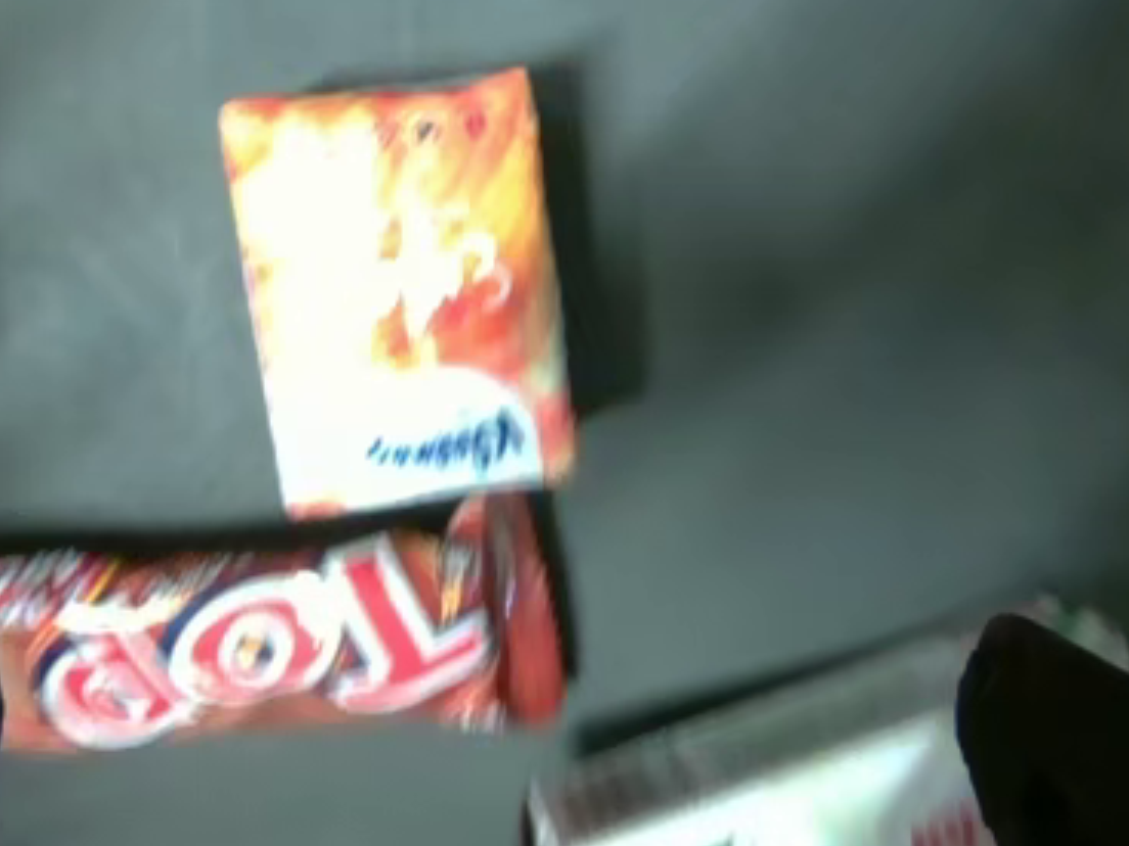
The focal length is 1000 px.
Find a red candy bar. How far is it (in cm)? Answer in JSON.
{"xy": [397, 623], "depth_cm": 18.7}
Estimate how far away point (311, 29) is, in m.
0.19
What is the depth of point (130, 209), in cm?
19.4
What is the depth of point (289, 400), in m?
0.18
